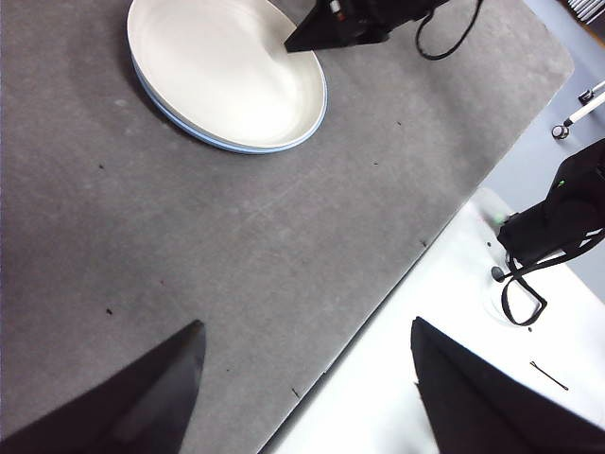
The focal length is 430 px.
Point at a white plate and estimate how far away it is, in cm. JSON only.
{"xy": [215, 66], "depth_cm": 44.4}
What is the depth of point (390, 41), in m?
0.601
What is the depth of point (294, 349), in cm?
36.7
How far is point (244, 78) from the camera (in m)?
0.456
